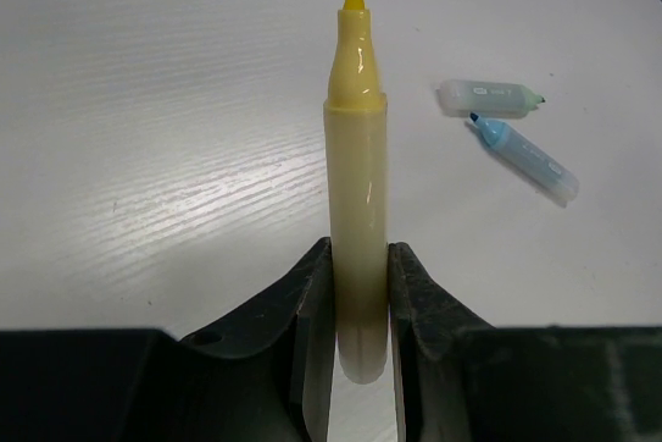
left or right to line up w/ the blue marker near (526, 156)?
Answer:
right
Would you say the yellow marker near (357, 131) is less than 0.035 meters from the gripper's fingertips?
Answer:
No
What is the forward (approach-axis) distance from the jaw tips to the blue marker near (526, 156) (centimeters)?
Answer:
16.3
